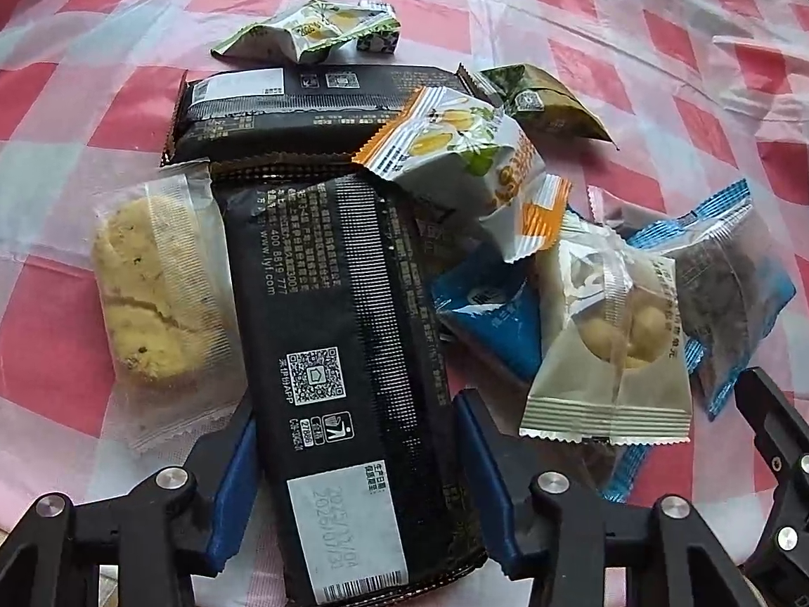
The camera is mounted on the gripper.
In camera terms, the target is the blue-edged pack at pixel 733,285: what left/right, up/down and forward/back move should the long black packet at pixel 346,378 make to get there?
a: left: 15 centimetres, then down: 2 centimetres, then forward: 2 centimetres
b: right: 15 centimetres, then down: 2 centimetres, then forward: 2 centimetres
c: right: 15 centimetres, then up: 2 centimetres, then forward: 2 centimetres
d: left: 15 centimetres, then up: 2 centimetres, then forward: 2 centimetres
c: right: 15 centimetres, then up: 2 centimetres, then forward: 2 centimetres
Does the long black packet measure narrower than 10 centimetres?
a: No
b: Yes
b: Yes
